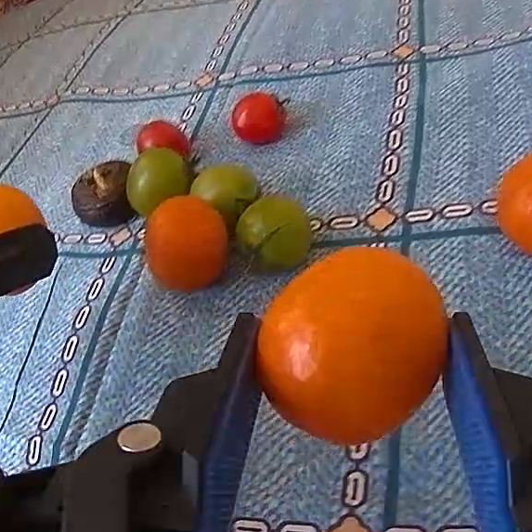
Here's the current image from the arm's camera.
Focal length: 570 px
Q: how wide would u say the orange at pixel (352, 343) is
A: 4.0 centimetres
B: 6.7 centimetres
A: A
Q: How far apart, point to point, are the dark brown fruit at pixel (99, 196) and the orange at pixel (352, 343)?
A: 19.9 centimetres
B: 13.4 centimetres
A: A
